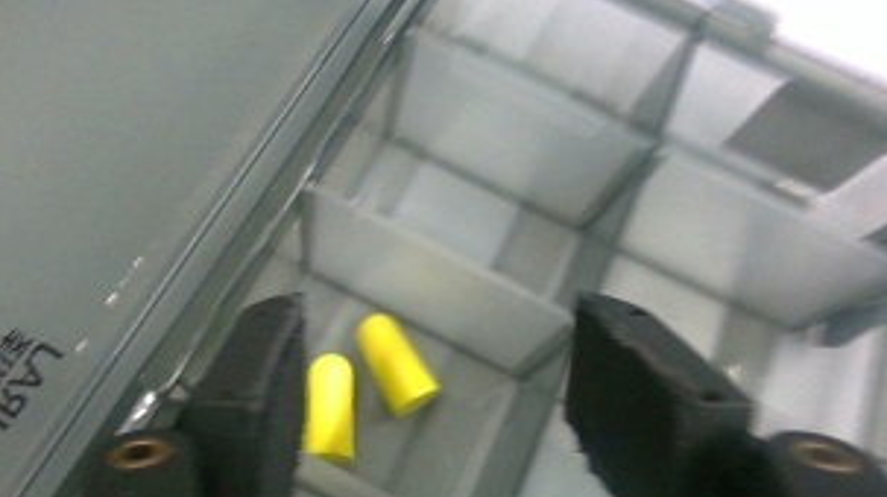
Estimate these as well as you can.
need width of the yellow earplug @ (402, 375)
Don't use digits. Twelve millimetres.
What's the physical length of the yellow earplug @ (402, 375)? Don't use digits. Twenty-four millimetres.
